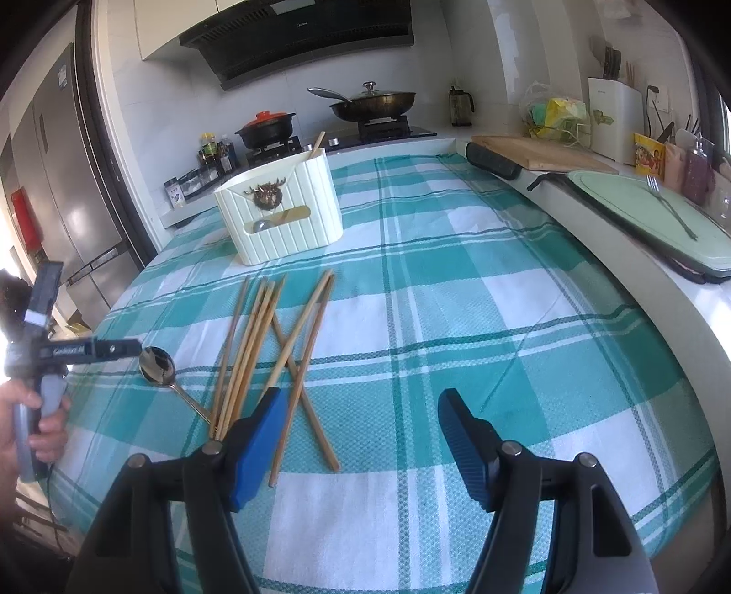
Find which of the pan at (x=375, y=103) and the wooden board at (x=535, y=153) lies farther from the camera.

the pan

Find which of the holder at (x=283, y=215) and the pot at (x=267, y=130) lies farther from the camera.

the pot

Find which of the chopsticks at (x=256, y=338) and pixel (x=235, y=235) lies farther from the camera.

pixel (x=235, y=235)

